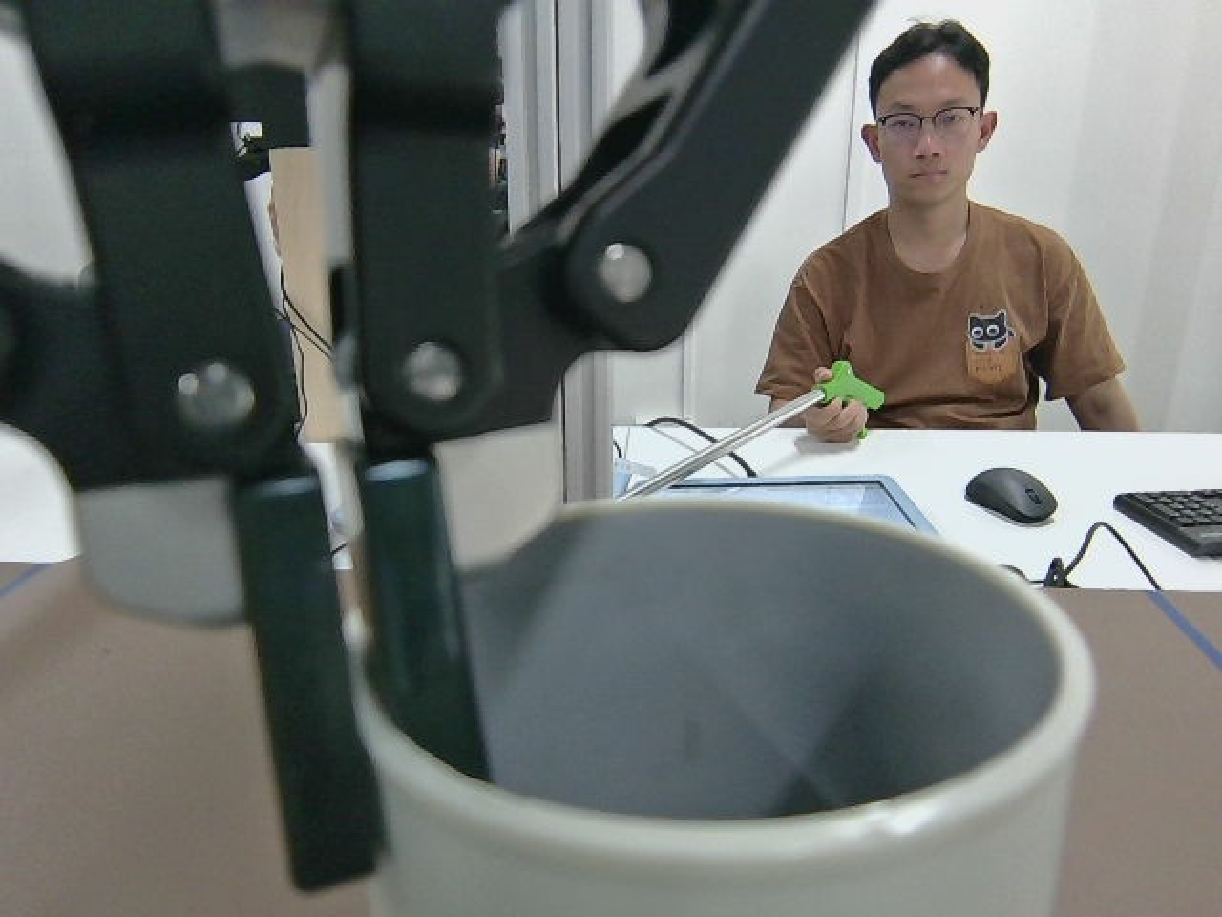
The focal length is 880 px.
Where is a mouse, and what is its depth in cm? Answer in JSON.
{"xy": [1016, 495], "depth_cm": 98.5}
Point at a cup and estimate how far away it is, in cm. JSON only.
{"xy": [760, 711], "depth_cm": 14.7}
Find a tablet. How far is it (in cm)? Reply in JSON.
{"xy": [860, 495], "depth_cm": 97.0}
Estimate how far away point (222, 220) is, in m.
0.070
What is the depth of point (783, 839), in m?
0.071
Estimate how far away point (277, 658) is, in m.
0.082
